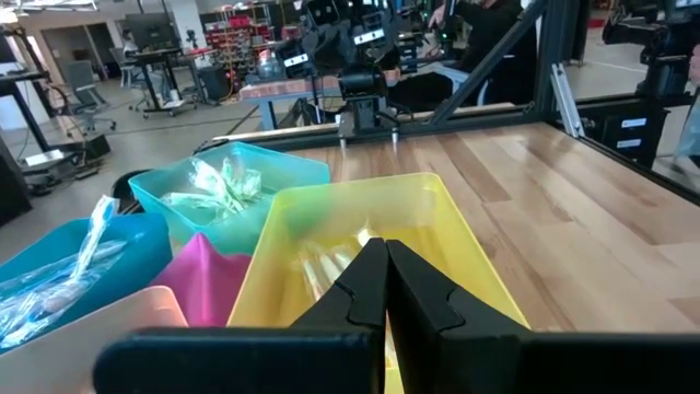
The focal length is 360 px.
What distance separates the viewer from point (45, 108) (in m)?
4.480

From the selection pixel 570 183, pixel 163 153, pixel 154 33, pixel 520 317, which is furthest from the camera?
pixel 154 33

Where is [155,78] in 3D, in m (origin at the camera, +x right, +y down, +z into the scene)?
(-2.848, -1.770, 5.097)

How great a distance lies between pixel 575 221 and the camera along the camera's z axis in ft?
1.321

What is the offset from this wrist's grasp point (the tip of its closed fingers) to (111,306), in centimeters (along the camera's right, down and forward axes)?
(-19.2, 6.1, 15.5)

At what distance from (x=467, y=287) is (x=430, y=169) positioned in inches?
11.75

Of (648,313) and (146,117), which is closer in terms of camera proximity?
(648,313)

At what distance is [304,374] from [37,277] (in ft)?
1.323

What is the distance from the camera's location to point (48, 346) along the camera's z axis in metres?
0.247

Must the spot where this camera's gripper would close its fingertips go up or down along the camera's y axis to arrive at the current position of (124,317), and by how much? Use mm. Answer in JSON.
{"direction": "down", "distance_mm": 71}

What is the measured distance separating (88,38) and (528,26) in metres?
5.616

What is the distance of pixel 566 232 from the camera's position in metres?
0.386

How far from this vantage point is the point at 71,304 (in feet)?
0.890

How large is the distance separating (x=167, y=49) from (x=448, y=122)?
482.8 centimetres

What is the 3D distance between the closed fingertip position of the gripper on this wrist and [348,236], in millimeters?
317

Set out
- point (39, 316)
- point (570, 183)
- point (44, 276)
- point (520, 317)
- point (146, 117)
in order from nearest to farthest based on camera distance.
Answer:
point (520, 317) < point (39, 316) < point (44, 276) < point (570, 183) < point (146, 117)

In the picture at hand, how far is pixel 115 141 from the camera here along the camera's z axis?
451.3cm

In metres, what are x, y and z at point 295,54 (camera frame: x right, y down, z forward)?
(-0.090, -0.234, 0.566)

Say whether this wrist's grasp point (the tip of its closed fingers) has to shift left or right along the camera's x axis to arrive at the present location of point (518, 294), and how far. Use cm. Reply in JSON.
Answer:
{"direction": "right", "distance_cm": 13.8}

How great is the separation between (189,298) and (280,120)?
1.771 m

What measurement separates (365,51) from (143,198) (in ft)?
1.257

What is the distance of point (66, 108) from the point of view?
454.4 centimetres

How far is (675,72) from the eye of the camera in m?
0.689

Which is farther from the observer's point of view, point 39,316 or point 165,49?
point 165,49

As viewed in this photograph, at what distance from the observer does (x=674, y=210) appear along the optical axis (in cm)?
39.5

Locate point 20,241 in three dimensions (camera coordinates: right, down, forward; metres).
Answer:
(-2.372, 0.293, 2.505)
